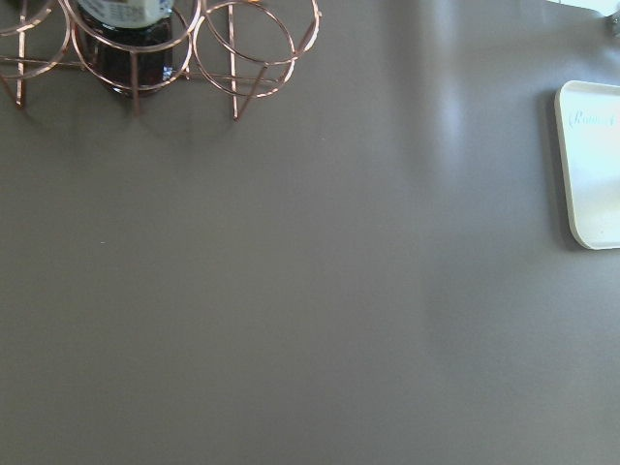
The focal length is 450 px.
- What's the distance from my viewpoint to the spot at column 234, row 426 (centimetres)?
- 40.1cm from the camera.
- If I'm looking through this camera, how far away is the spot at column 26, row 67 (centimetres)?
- The spot at column 26, row 67 sits about 38.8cm away.
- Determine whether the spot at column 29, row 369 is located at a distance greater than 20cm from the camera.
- yes
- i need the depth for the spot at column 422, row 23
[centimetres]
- I'd say 53.4cm.
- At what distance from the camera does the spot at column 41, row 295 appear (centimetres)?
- 36.6cm.
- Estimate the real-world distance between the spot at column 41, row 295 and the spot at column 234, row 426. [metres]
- I get 0.198m.
